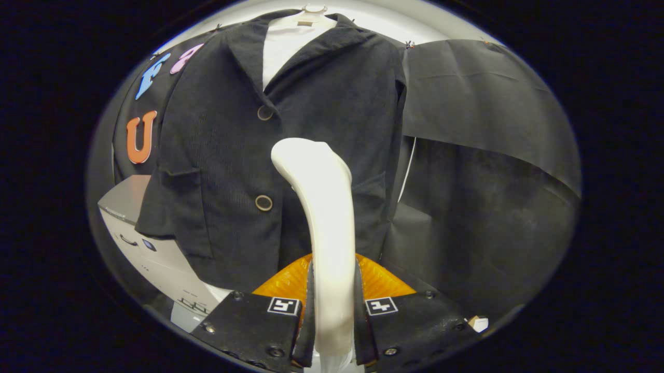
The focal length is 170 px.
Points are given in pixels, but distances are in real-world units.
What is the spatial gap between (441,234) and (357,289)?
74.5 centimetres

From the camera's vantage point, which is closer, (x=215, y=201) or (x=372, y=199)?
(x=215, y=201)

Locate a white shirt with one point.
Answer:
[282,46]

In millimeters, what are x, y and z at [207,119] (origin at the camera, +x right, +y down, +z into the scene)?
(-166, -102, 145)

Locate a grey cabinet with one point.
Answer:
[150, 248]

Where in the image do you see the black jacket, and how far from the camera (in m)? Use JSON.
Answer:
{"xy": [222, 145], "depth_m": 0.162}

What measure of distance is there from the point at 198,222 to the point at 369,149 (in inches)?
11.20

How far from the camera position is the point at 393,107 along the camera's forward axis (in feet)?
0.779

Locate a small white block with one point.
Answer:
[478,324]

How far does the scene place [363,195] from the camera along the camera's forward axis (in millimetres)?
246

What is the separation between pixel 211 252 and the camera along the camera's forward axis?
0.188 m

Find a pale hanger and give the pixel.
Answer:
(311, 13)

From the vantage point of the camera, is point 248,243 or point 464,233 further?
point 464,233

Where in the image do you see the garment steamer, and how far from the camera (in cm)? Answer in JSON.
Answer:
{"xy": [324, 217], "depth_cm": 12.1}

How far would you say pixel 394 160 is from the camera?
0.921ft

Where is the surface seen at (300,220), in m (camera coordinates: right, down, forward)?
(-0.051, 0.051, 0.225)

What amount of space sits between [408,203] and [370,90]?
2.439ft

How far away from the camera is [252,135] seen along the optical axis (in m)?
0.172

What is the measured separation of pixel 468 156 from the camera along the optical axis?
1.619ft

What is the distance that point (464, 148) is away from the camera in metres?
0.506

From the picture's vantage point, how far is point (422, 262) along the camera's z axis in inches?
27.97

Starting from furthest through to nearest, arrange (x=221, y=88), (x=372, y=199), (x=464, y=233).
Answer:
(x=464, y=233)
(x=372, y=199)
(x=221, y=88)

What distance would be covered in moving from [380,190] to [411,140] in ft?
2.095
